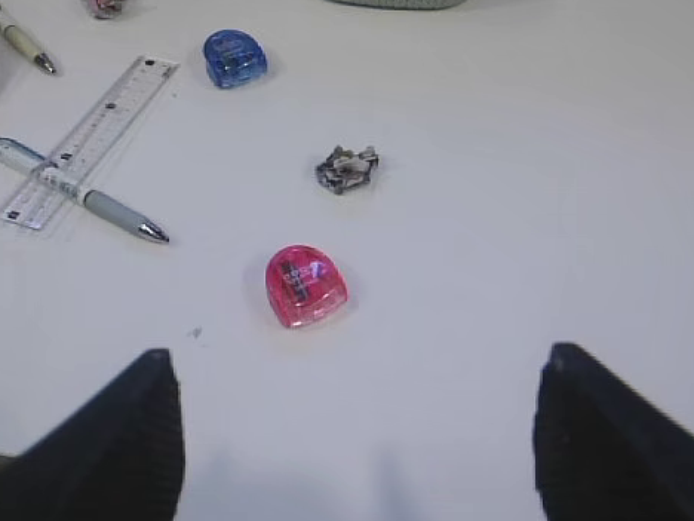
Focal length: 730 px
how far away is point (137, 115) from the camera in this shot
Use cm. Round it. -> Roughly 46 cm.
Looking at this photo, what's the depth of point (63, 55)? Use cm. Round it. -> Roughly 49 cm.
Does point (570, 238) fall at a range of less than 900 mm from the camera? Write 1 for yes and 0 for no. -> 1
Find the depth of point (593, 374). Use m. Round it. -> Roughly 0.10 m.
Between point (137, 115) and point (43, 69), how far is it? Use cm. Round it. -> Roughly 8 cm.
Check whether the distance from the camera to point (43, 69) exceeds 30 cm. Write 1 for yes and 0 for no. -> 1
